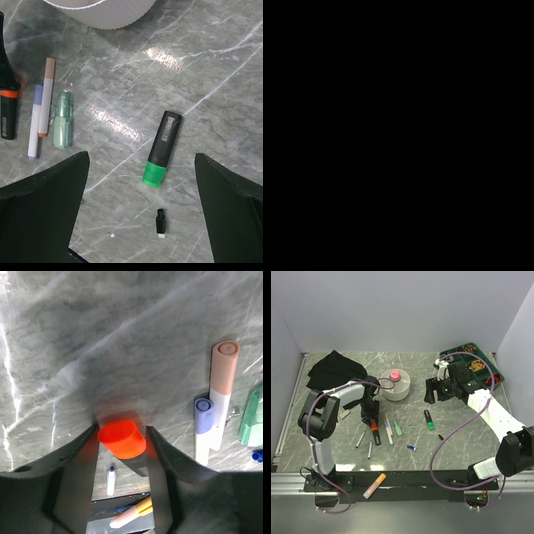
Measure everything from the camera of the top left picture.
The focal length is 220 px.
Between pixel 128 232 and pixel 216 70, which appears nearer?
pixel 216 70

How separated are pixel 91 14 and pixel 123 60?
85 millimetres

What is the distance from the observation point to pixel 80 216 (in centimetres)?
36.2

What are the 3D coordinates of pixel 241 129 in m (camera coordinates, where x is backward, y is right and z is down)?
(-0.261, 0.139, -0.003)

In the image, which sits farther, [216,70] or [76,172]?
[216,70]

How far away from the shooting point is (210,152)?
278mm

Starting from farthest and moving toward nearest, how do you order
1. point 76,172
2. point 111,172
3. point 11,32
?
point 11,32, point 111,172, point 76,172

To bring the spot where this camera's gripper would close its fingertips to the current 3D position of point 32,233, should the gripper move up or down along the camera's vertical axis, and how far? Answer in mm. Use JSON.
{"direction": "down", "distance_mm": 20}

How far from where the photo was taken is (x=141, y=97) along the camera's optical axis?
0.978 ft

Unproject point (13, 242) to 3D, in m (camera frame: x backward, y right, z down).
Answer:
(-0.072, -0.038, 0.036)

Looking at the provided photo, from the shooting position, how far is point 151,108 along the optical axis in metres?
0.30

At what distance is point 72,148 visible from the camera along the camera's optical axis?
34.8 cm

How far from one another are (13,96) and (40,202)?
1.052ft

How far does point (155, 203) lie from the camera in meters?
0.31

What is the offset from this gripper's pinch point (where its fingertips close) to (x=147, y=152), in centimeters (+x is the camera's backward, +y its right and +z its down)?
(-15.7, 1.7, 1.2)

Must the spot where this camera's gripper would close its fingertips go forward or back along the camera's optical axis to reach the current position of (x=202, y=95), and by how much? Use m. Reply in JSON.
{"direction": "forward", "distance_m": 0.122}

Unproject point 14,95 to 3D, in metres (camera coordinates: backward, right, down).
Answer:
(-0.359, -0.187, -0.059)

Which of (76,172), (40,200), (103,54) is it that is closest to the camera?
(40,200)

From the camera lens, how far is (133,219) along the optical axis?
33.0 centimetres

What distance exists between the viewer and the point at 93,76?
12.50 inches

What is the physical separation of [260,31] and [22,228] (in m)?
0.29

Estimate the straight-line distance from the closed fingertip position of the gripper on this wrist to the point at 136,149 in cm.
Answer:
16.3

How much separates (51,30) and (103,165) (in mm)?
218

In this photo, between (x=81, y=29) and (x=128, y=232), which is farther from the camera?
(x=128, y=232)

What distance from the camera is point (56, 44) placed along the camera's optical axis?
33.0 cm

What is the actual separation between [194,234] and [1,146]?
0.35 m

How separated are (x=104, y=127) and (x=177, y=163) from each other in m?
0.12
